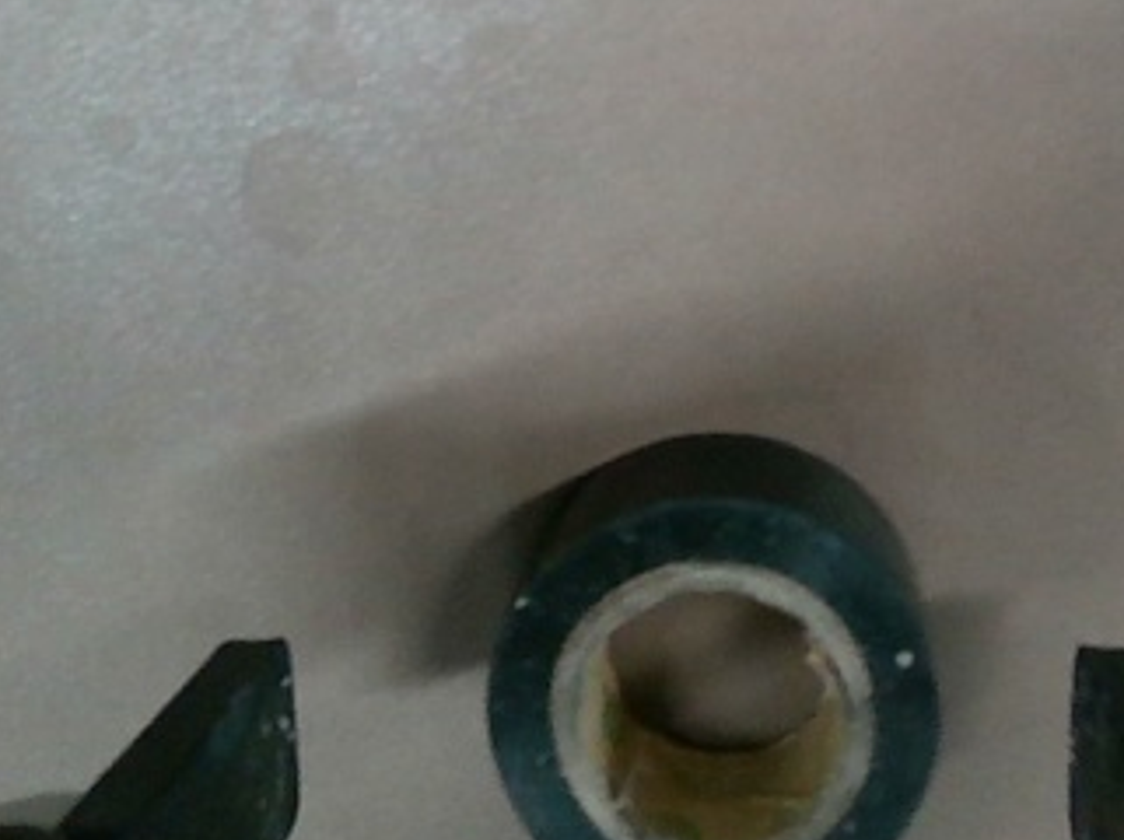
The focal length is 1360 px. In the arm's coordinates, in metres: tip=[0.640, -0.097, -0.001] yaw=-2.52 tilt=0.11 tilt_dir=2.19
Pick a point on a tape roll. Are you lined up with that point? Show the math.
Tape roll: pixel (712, 680)
Where the gripper would land: (682, 737)
Error right in the image ≈ 0.004 m
Error up in the image ≈ 0.007 m
Image right, in the arm's axes = (cos(yaw), sin(yaw)) = (cos(-2.52), sin(-2.52)) = (-0.813, -0.582)
Image up, in the arm's axes = (-sin(yaw), cos(yaw)) = (0.582, -0.813)
Move = error right · image right + error up · image up = 0.004 · (-0.813, -0.582) + 0.007 · (0.582, -0.813) = (0.001, -0.008) m
Target = tip + move = (0.640, -0.097) + (0.001, -0.008) = (0.641, -0.105) m
Distance to move = √(0.001² + (-0.008)²) = 0.008 m
Lined up (within 0.02 m)? 0.008 < 0.02, so yes
